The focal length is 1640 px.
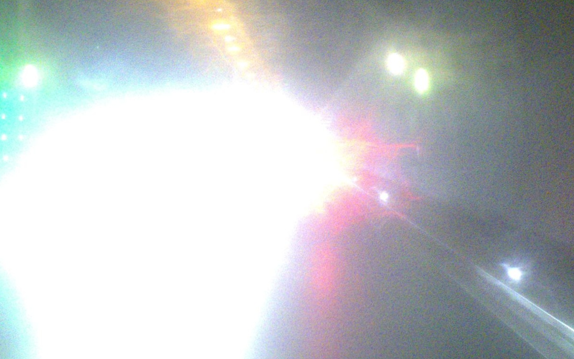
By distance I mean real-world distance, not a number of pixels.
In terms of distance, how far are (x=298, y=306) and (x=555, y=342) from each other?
14104mm

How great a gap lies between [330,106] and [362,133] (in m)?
0.66

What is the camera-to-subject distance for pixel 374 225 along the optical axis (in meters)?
25.9

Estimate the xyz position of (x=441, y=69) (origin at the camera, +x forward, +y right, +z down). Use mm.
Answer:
(40386, 3826, -2708)

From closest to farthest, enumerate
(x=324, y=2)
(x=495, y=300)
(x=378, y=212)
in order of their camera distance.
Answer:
(x=495, y=300)
(x=378, y=212)
(x=324, y=2)

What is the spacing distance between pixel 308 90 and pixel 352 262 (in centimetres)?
279

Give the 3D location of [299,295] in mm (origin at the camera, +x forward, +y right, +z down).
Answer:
(26084, 201, 1835)

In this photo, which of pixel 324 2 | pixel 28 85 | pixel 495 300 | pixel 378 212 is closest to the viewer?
pixel 495 300

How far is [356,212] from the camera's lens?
25.8 m

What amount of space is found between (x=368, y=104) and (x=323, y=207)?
1764 mm

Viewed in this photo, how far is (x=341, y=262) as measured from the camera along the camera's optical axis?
25.9 m

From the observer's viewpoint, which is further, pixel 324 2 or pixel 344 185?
pixel 324 2

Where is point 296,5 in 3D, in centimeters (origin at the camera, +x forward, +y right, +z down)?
(4387, 25, -465)

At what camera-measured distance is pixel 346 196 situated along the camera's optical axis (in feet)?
85.1

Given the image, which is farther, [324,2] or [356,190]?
[324,2]

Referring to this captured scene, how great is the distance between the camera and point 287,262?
26.0 meters

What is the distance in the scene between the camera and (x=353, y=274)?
25.8 m

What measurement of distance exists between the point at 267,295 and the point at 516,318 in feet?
41.1

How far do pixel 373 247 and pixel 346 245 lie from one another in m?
0.45

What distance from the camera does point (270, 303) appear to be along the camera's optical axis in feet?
85.3

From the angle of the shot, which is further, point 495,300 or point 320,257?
point 320,257

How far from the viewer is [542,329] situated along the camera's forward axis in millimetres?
12946

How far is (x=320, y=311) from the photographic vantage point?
25874mm
